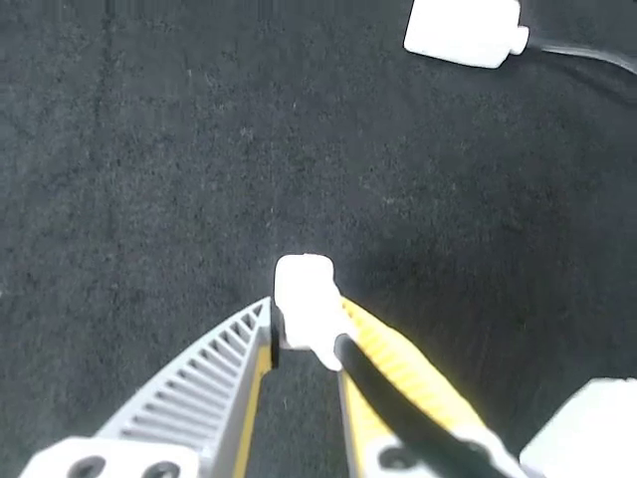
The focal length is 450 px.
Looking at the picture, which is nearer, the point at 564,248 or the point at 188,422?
the point at 188,422

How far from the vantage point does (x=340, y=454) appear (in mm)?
179

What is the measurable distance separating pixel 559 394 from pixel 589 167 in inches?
4.13

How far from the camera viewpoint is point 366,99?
21.6 cm

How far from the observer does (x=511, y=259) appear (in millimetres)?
201

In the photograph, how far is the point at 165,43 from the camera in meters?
0.22

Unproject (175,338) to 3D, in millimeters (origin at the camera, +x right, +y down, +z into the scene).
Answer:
(-54, 43, 186)

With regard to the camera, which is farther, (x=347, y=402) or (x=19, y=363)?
(x=19, y=363)

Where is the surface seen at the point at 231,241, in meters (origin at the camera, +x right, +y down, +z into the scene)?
(-0.033, 0.003, 0.196)

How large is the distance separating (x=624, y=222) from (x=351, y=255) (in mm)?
128

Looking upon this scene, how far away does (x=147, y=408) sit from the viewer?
0.09m

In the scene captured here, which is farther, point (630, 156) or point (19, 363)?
point (630, 156)

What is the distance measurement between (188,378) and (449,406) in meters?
0.05

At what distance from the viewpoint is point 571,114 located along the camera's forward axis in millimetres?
220

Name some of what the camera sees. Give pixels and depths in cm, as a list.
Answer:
- small white two-prong plug (305, 290): 12.2 cm
- black cloth counter (149, 149): 20.4 cm

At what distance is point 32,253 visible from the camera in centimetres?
19.1

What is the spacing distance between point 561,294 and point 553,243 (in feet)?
0.07

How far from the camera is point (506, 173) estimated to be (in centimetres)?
21.1
